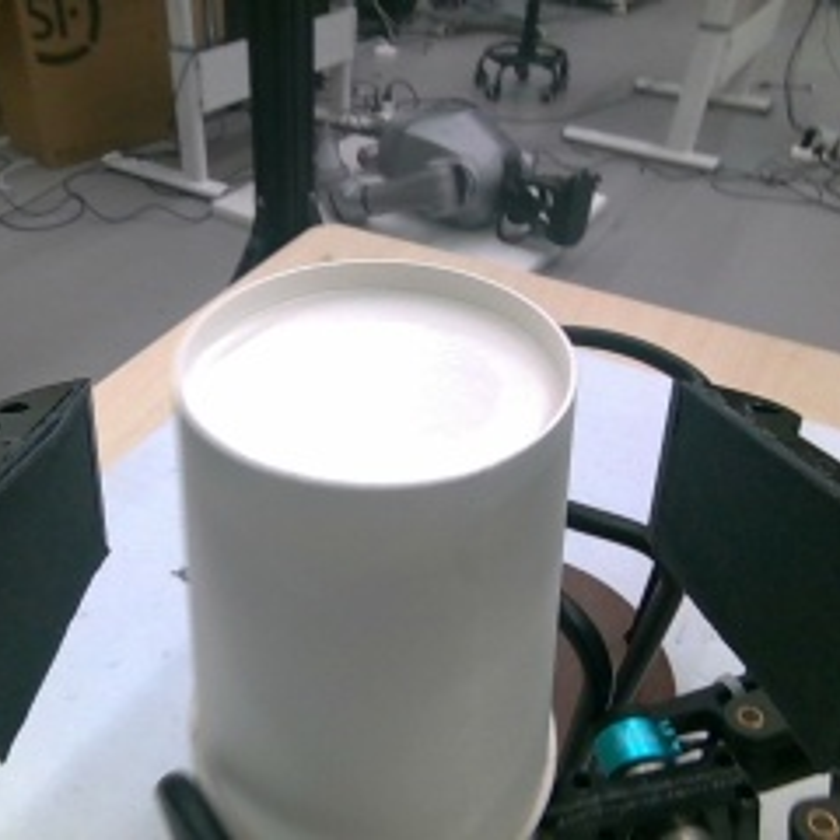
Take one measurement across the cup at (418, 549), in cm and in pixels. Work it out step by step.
Actual size ≈ 5.7 cm
Endpoints: (187, 549), (561, 549)
Size in the image = 561 - 187 = 374 px
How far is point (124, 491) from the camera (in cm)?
37.3
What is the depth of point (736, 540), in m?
0.088
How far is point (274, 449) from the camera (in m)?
0.102
